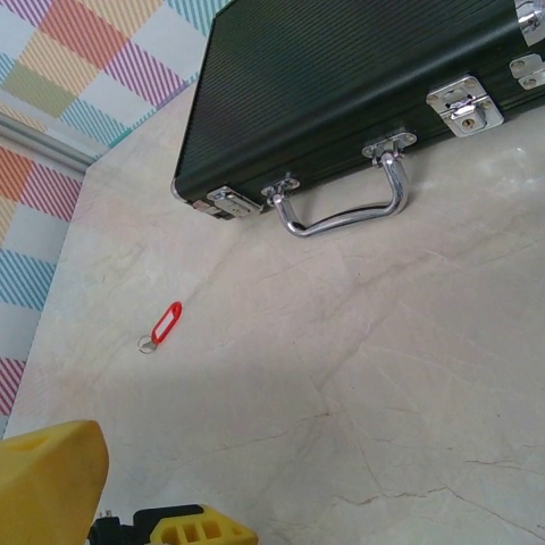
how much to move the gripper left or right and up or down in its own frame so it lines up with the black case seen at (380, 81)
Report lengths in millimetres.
Go 30 mm right and 60 mm up.

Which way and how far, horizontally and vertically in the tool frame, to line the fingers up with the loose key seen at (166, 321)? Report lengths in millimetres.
It's 151 mm left and 160 mm down in the gripper's frame.

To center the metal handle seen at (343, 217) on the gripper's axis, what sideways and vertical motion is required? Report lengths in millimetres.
It's 14 mm right and 26 mm down.

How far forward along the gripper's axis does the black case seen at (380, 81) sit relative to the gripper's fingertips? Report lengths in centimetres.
Around 18.9 cm to go.

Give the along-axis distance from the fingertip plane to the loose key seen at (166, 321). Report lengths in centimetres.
Approximately 29.8 cm.

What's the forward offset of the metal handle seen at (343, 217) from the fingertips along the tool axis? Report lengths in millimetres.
219 mm forward.

